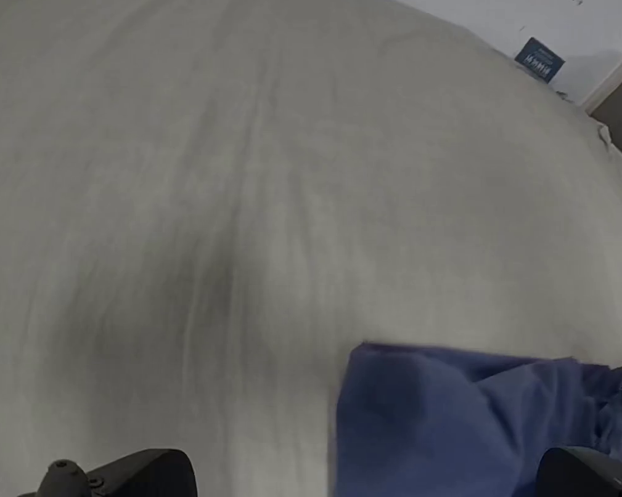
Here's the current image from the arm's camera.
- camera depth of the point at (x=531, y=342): 25.5 centimetres
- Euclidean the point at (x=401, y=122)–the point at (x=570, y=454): 35.9 centimetres
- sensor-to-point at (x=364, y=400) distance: 18.2 centimetres
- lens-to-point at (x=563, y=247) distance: 35.8 centimetres
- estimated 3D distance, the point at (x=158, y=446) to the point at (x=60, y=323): 8.4 centimetres
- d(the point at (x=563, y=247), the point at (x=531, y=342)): 18.1 centimetres
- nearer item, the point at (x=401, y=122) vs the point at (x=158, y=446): The point at (x=158, y=446)
